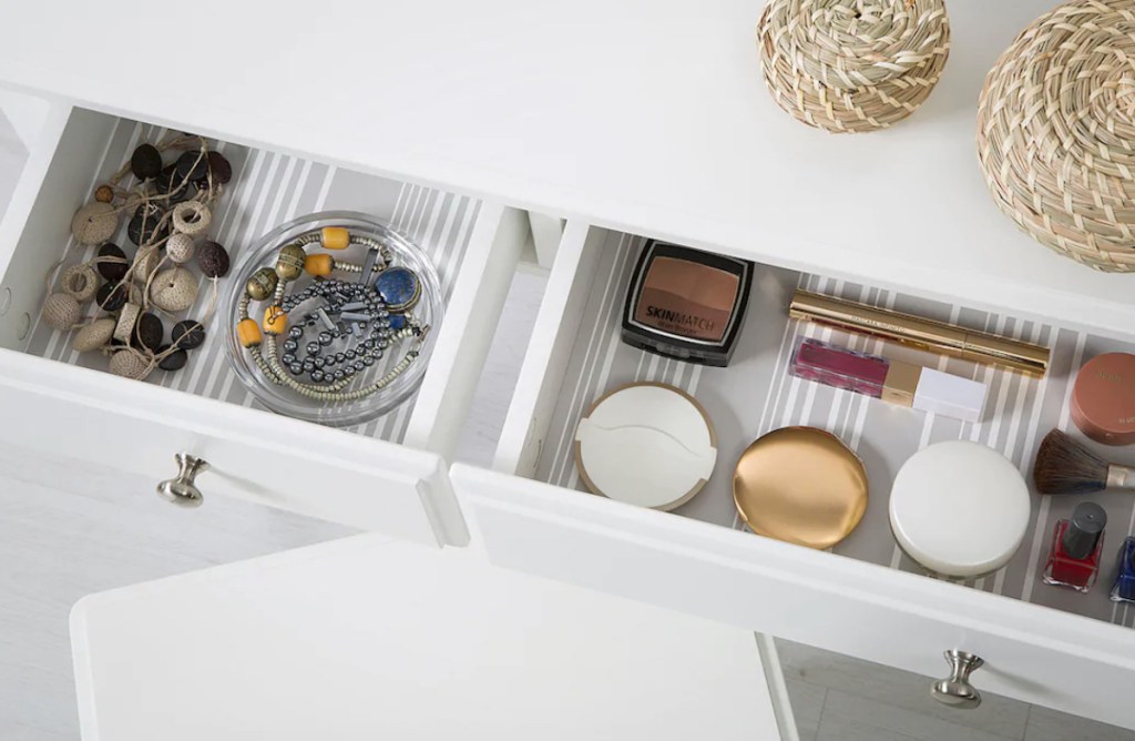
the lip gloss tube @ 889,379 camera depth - 0.865 meters
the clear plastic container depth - 0.917 meters
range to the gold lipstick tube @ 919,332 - 0.869 meters
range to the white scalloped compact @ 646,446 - 0.871 meters
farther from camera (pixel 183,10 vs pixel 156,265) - pixel 156,265
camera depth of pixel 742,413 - 0.879 meters
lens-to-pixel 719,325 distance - 0.869 meters
